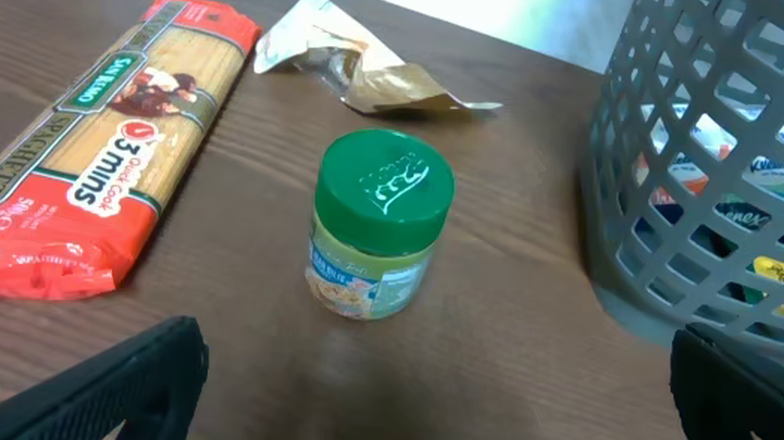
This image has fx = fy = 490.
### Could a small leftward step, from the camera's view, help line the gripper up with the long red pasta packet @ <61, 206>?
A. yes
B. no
A

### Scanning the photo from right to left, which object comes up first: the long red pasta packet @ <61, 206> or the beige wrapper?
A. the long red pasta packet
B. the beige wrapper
B

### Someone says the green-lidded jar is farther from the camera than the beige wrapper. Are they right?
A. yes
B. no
B

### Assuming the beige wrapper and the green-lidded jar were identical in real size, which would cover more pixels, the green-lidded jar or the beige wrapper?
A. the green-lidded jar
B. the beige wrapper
A

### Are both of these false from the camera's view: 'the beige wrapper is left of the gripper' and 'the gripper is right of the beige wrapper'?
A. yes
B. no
B

